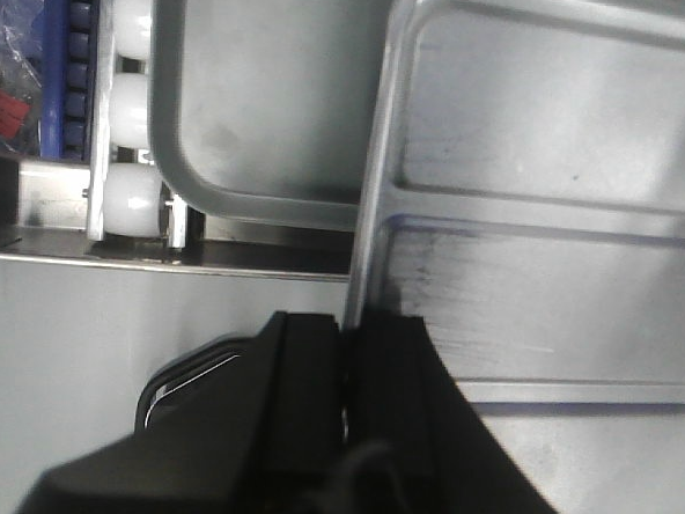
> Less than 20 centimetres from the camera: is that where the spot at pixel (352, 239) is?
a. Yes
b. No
b
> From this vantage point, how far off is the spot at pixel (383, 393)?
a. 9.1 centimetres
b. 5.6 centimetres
a
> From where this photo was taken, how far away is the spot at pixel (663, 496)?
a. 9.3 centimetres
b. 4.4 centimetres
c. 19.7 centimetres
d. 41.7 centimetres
c
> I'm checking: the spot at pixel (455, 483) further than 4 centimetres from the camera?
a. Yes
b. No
a
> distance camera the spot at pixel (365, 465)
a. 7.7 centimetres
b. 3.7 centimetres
a
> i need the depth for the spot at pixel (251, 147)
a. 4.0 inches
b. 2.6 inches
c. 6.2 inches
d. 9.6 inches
d
